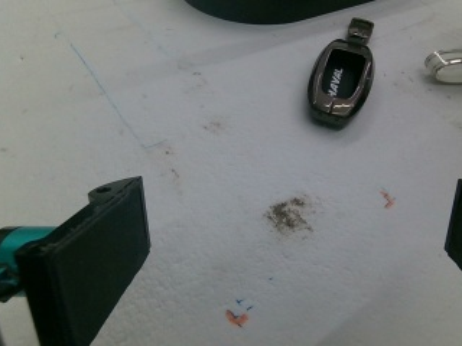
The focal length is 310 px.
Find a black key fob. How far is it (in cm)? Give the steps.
Pixel: (342, 71)
Edges: (316, 62), (371, 80)
Size in the image = √((371 − 316)² + (80 − 62)²) = 58 px
Real size ≈ 3.9 cm
Depth = focal length × real size ÷ size in the image = 310 × 3.9 ÷ 58 = 20.8 cm
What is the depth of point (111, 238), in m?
0.074
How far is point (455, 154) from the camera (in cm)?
19.8
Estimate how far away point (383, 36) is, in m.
0.285
